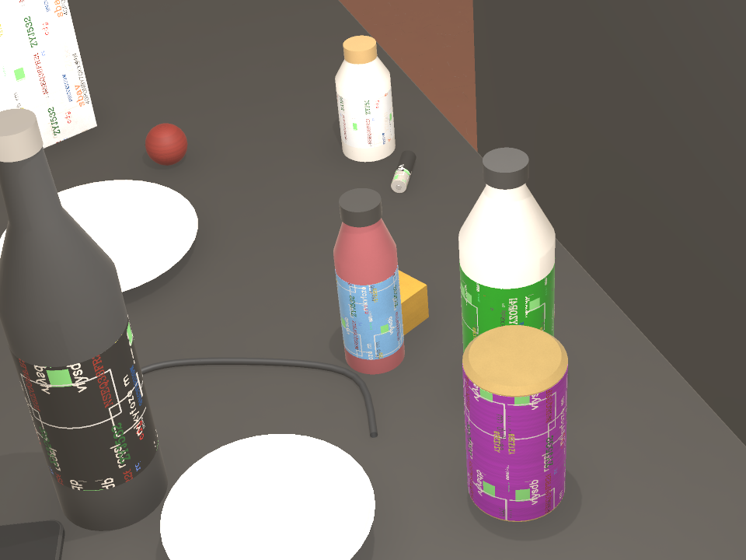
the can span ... 13.2 centimetres
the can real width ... 6.4 centimetres
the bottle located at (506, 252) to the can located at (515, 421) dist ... 11.8 centimetres
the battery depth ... 119.0 centimetres
